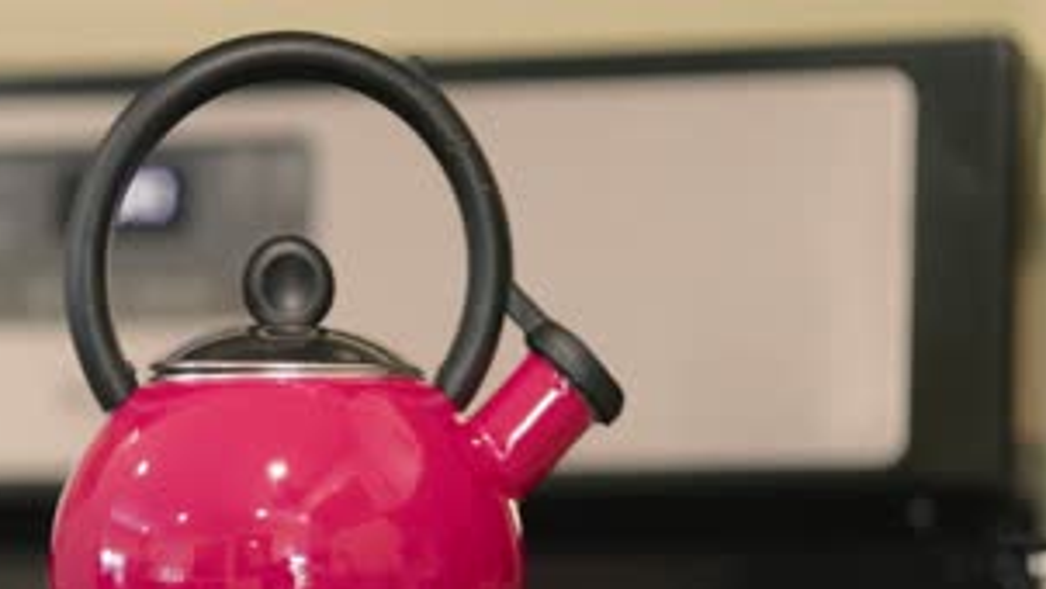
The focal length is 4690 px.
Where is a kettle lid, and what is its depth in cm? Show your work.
Position in the image: (285, 327)
Edges: (157, 362), (417, 368)
Apparent span = sqrt((417 - 157)^2 + (368 - 362)^2) = 260 px
Physical span ≈ 9.3 cm
Depth = focal length * physical span / apparent span = 4690 * 9.3 / 260 = 167.8 cm
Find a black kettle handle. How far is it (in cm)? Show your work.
Position in the image: (275, 71)
Edges: (77, 195), (497, 185)
Apparent span = sqrt((497 - 77)^2 + (195 - 185)^2) = 420 px
Physical span ≈ 15.0 cm
Depth = focal length * physical span / apparent span = 4690 * 15.0 / 420 = 167.5 cm
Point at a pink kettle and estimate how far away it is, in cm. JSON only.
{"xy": [306, 472], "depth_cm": 161.4}
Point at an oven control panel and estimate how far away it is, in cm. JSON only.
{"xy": [150, 233], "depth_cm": 211.7}
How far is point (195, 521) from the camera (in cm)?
161.3
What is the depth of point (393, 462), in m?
1.623
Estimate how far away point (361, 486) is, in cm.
161.4
